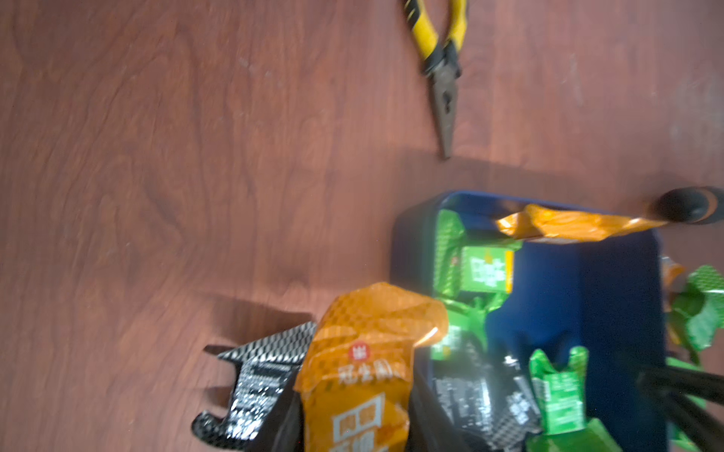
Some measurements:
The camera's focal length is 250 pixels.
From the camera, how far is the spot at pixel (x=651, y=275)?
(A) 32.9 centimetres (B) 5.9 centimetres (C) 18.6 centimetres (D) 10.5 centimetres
C
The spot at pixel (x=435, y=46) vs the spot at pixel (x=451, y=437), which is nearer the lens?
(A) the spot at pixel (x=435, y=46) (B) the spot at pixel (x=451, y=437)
B
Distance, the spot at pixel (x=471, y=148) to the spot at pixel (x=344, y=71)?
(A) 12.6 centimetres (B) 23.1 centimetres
A
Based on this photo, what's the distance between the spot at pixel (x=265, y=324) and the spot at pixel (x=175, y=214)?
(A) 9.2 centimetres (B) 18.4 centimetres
A
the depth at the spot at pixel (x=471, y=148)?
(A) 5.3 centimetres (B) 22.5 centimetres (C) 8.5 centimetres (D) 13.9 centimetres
B
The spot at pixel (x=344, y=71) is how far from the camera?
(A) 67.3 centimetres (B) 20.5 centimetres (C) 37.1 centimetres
B
